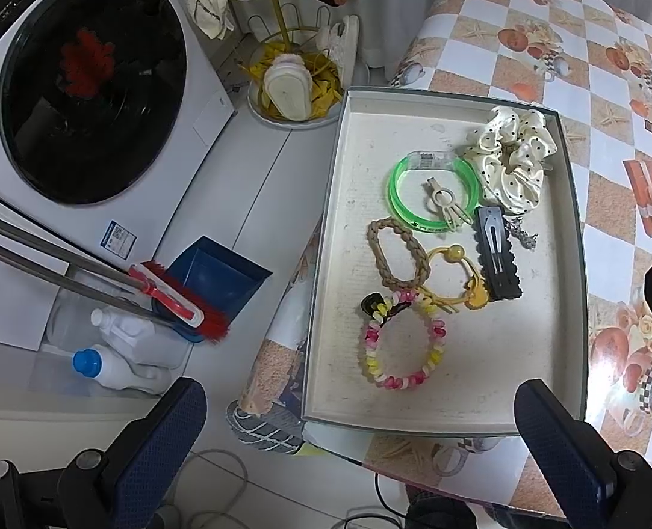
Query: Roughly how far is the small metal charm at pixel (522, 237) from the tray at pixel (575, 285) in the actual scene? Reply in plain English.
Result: Roughly 0.063m.
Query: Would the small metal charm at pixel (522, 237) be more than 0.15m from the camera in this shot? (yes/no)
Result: yes
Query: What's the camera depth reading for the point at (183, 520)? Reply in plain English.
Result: It's roughly 0.759m from the lens.
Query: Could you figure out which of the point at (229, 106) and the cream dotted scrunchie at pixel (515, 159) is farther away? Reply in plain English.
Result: Probably the point at (229, 106).
